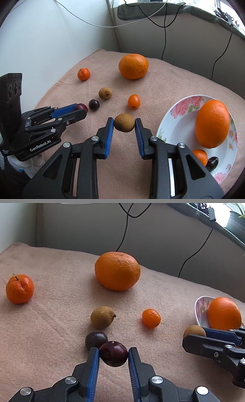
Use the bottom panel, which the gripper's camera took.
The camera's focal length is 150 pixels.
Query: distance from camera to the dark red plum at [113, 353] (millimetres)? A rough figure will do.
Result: 110 millimeters.
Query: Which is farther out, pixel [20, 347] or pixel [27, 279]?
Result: Pixel [27, 279].
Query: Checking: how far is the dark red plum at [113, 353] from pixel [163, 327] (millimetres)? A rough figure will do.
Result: 124 millimeters.
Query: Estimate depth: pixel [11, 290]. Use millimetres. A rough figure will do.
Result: 150 millimeters.
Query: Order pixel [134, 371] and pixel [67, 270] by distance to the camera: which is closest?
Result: Pixel [134, 371].
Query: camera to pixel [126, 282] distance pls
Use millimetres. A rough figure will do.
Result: 224 millimeters.
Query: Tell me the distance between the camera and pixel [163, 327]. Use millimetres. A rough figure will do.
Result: 214 millimeters.
